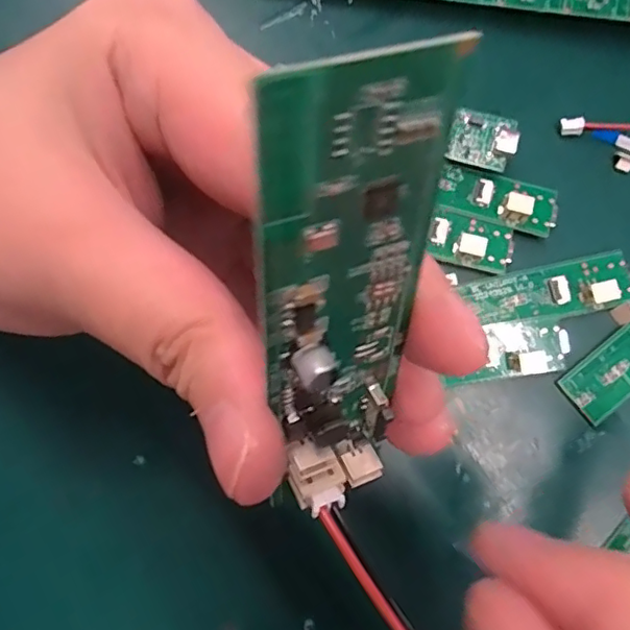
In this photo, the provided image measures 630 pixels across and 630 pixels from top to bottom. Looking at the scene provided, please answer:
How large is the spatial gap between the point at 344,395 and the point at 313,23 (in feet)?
0.547

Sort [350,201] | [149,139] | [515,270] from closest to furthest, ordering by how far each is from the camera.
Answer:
[350,201]
[149,139]
[515,270]

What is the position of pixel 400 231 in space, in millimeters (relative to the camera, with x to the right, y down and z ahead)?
(10, -10, 69)

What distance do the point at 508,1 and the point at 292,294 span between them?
0.179m

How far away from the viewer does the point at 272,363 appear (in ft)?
0.256

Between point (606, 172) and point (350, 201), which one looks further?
point (606, 172)

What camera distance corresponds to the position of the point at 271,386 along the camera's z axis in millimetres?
82

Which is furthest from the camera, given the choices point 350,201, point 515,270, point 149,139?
point 515,270

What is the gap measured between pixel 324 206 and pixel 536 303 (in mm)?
147

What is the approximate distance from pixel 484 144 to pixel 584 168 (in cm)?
3.8

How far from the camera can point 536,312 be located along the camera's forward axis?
189mm

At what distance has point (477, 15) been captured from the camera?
0.668ft

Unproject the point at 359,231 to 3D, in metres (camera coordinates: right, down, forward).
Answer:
(0.005, -0.009, 0.066)

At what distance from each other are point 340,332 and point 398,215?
0.019m

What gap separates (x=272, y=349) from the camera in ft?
0.249

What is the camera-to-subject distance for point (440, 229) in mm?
193

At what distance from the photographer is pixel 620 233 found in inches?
7.75

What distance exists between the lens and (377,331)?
0.083 metres

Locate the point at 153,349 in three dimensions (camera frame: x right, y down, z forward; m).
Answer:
(-0.025, 0.005, 0.091)

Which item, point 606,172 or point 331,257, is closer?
point 331,257

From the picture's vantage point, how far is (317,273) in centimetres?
6.8

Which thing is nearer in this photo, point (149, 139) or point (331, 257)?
point (331, 257)

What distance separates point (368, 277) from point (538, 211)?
0.140 meters
